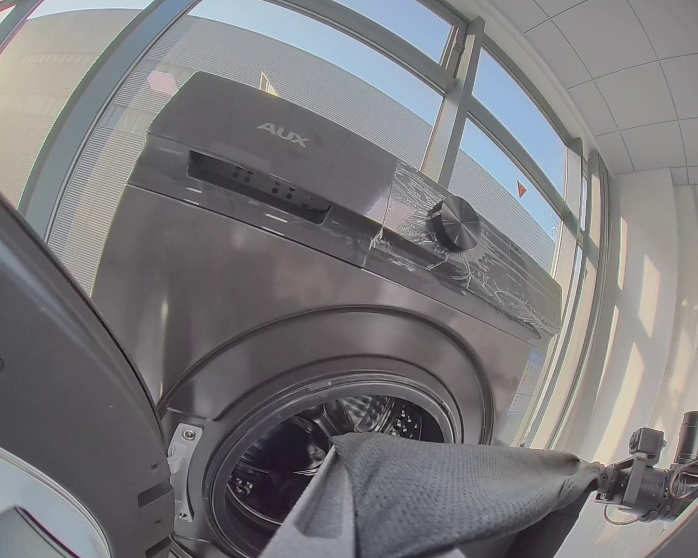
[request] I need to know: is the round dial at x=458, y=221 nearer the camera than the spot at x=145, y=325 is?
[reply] No
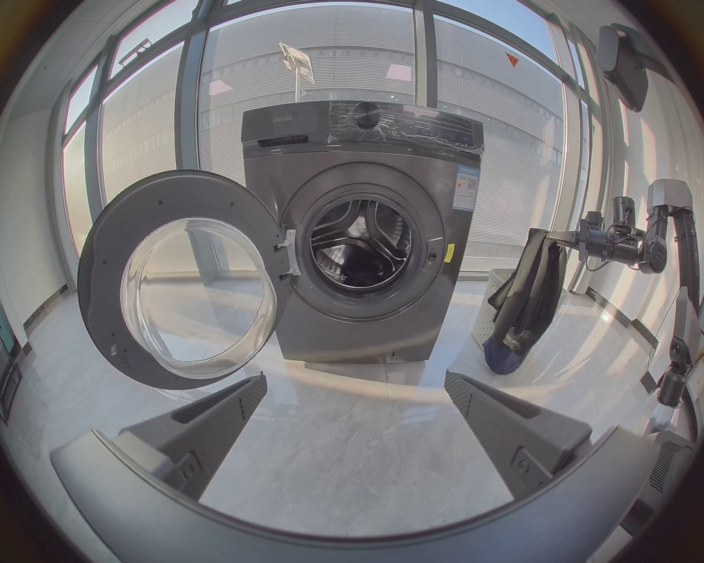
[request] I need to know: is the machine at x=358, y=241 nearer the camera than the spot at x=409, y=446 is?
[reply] No
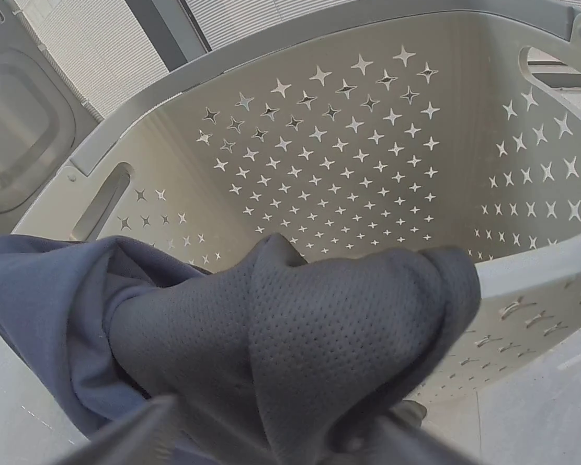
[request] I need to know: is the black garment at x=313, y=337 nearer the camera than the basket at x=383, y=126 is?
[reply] Yes
